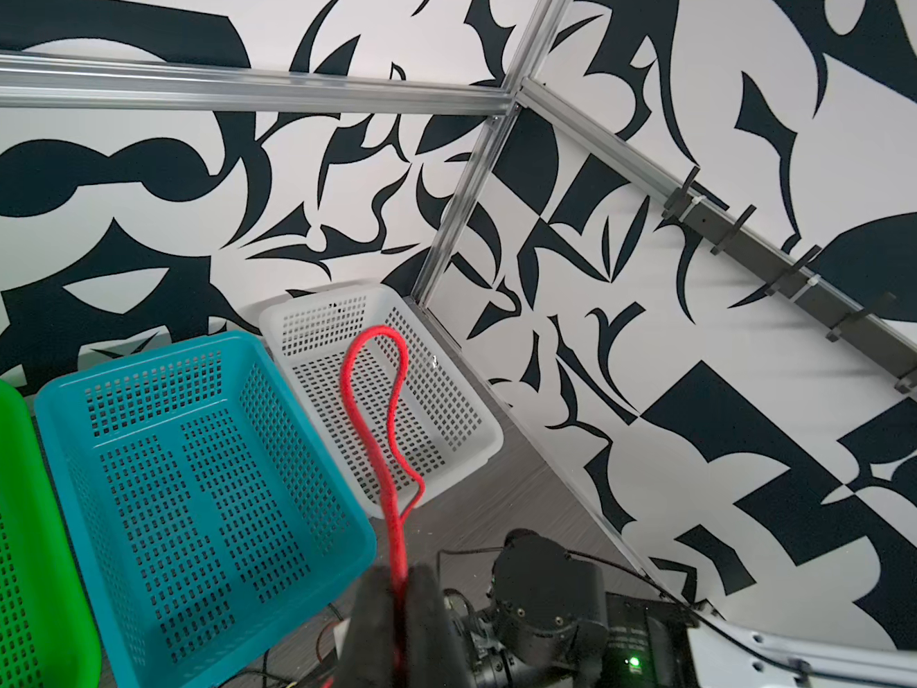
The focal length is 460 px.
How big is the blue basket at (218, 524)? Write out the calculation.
Actual size ≈ 35.3 cm
Edges: (160, 350), (260, 655)
Apparent size = √((260 − 160)² + (655 − 350)²) = 321 px
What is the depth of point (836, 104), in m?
0.507
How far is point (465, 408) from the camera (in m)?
0.740
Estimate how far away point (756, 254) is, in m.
0.574
